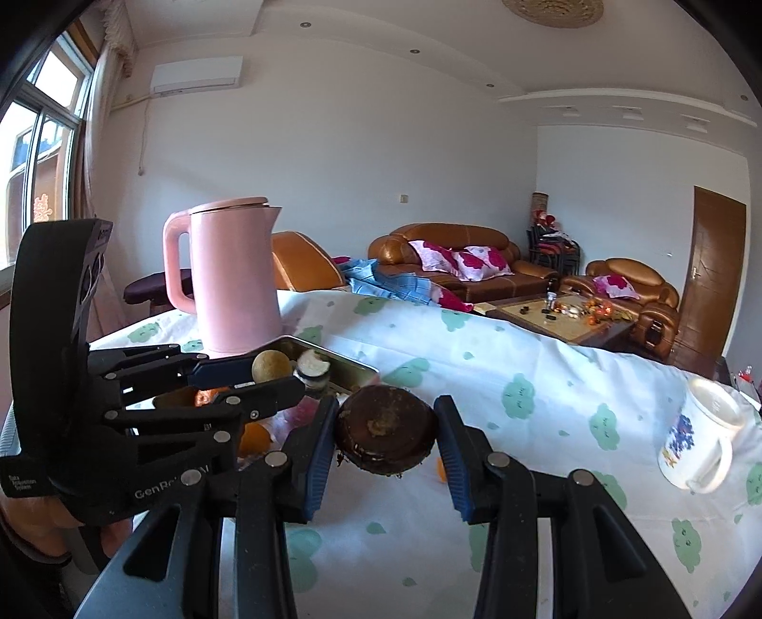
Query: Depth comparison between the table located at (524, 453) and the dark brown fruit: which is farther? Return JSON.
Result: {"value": "table"}
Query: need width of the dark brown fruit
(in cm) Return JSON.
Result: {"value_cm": 3.8}
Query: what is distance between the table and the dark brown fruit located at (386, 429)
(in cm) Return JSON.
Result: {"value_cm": 21.6}
